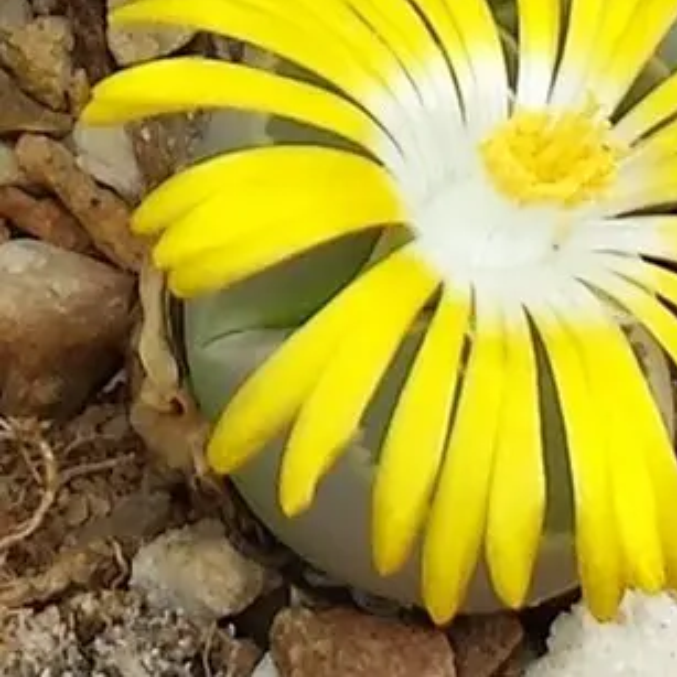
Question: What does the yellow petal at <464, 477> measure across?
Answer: Around 0.2 centimeters, I'd say.

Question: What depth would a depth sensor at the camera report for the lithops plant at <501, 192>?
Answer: Maybe 20.1 centimeters.

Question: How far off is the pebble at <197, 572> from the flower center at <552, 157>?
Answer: Straight line: 3.0 centimeters.

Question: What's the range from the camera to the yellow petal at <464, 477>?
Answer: About 19.3 centimeters from the camera.

